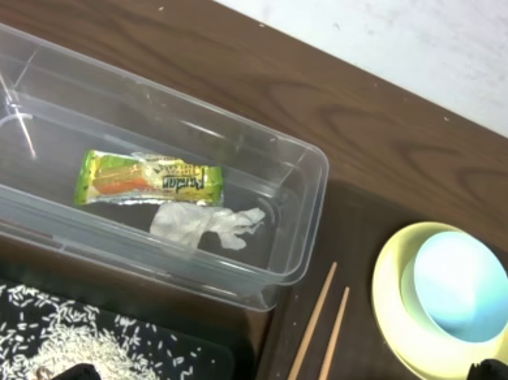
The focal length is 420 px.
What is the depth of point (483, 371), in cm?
8.9
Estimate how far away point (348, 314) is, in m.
0.436
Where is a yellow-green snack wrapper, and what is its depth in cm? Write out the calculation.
Position in the image: (140, 177)
Endpoints: (80, 176), (222, 178)
Apparent size = √((222 - 80)² + (178 - 176)²) = 142 px
True size ≈ 13.2 cm
Distance = focal length × true size / apparent size = 420 × 13.2 / 142 = 39.0 cm
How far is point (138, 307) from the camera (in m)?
0.379
